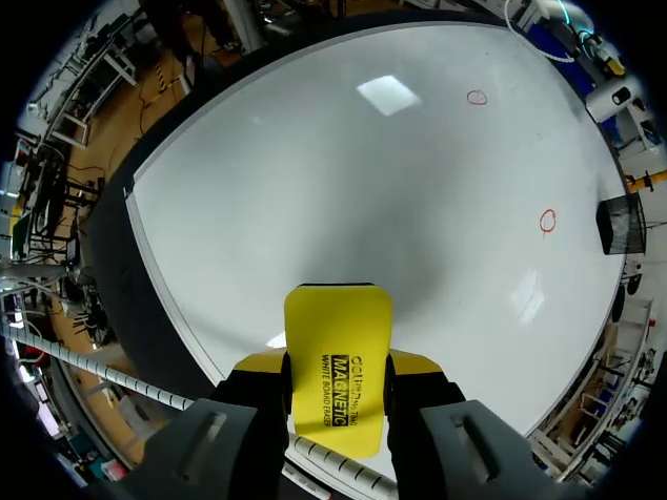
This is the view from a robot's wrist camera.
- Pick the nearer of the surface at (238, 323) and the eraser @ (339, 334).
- That's the eraser @ (339, 334).
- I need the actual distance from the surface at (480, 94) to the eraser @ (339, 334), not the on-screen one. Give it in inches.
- I get 11.1 in.
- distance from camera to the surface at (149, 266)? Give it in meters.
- 0.161 m.
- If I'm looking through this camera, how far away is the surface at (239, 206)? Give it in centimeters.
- Looks like 16.1 cm.
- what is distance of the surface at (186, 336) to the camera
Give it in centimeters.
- 15.5 cm from the camera.
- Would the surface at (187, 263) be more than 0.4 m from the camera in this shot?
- no
